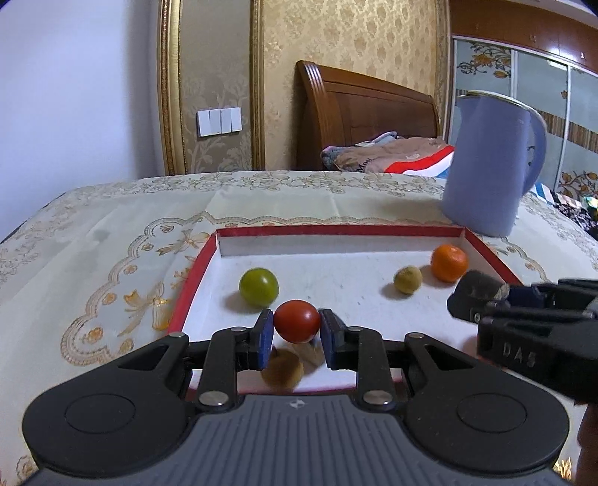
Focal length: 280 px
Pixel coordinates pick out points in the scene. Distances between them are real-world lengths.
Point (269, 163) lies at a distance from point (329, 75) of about 54.3 cm.
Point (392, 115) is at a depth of 160.3 cm.
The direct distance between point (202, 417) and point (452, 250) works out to 29.5 cm.
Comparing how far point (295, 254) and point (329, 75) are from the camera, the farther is point (329, 75).
